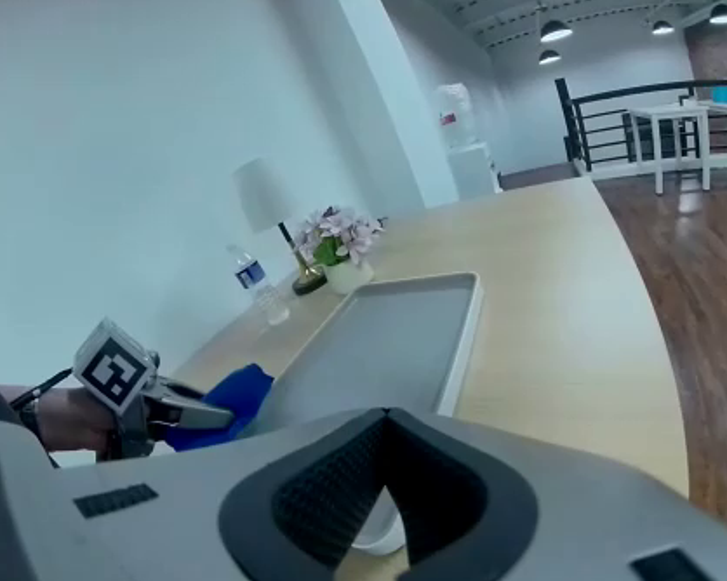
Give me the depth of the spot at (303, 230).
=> 593 mm
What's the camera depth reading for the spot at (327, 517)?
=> 72 mm
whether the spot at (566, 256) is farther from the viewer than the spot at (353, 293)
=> No
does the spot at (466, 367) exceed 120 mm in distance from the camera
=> Yes
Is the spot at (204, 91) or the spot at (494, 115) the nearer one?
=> The spot at (204, 91)
